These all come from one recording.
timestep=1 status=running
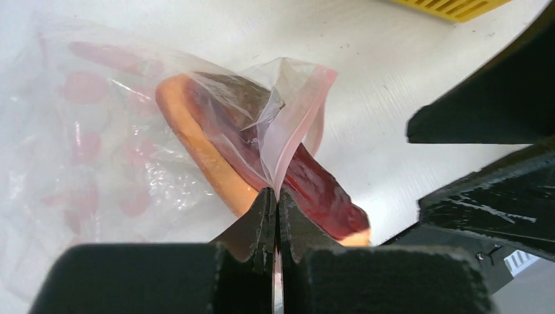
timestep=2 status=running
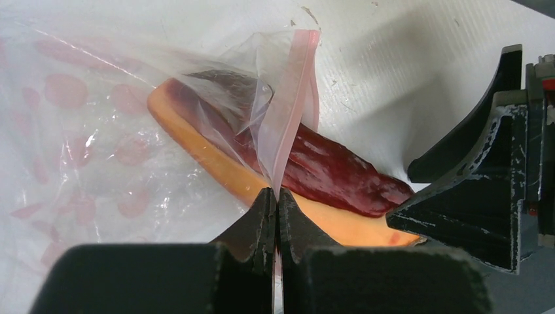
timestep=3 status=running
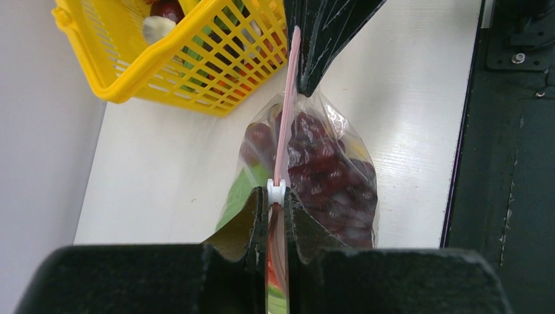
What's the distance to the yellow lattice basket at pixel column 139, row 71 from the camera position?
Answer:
About 29.1cm.
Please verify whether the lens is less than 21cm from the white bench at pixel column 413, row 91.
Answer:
No.
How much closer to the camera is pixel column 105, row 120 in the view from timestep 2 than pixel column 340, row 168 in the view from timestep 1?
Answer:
9.3cm.
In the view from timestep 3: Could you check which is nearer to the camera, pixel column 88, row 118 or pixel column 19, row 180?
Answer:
Pixel column 19, row 180.
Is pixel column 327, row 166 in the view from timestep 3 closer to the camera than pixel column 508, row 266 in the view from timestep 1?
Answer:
Yes.
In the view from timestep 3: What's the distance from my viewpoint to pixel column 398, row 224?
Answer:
About 40.5cm.
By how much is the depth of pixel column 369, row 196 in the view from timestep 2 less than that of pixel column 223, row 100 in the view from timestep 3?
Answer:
24.6cm.
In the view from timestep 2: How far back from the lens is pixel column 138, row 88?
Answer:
About 23.9cm.
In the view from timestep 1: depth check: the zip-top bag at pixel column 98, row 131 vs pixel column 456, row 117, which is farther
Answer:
The zip-top bag at pixel column 98, row 131.
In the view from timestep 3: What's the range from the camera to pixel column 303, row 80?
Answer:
About 16.6cm.
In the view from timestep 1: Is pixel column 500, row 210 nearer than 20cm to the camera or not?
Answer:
Yes.
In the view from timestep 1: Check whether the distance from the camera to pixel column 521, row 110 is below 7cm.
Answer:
No.
